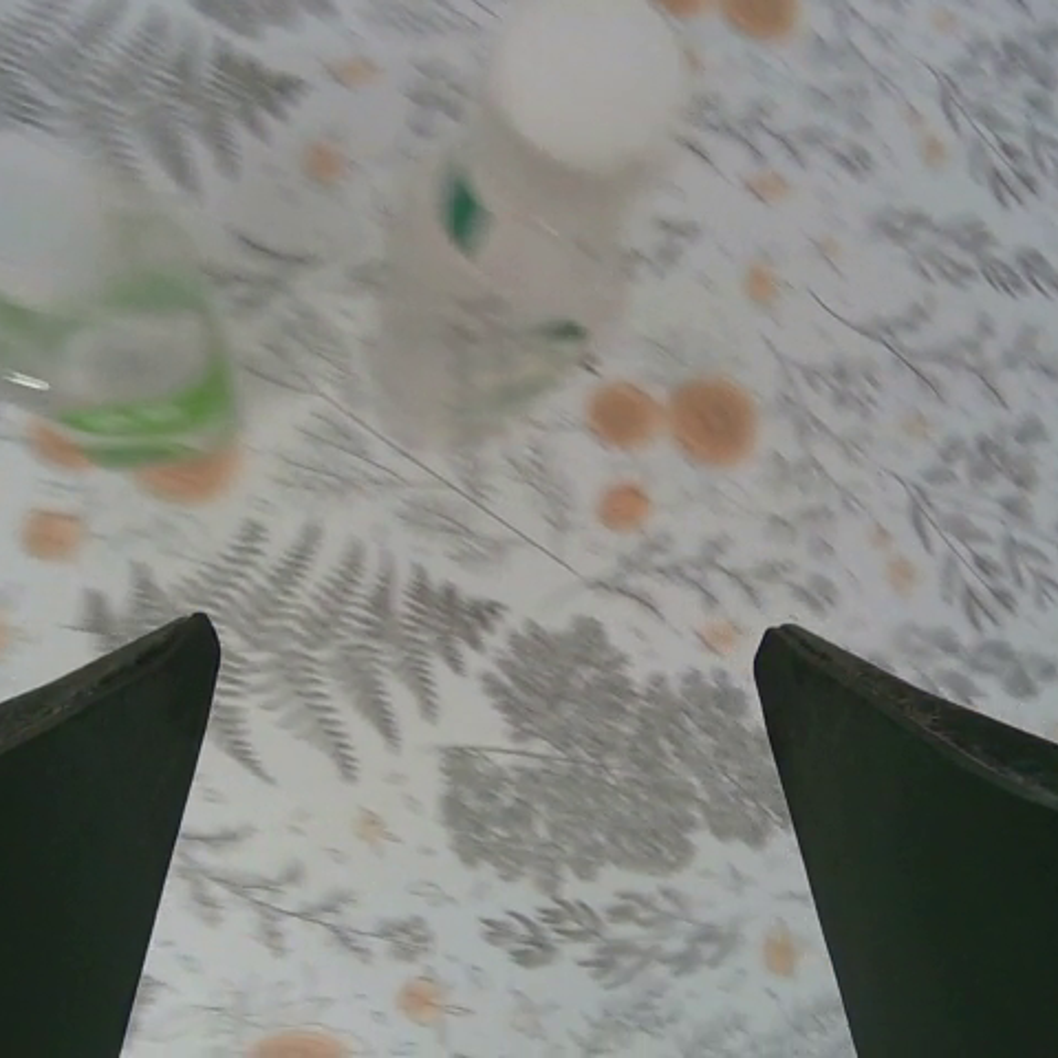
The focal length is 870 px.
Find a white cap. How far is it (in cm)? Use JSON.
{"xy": [583, 76], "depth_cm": 15.2}
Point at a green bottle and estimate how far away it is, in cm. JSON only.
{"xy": [122, 355], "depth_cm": 23.1}
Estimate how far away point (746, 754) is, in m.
0.357
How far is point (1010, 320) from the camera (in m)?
0.404
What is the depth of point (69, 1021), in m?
0.100
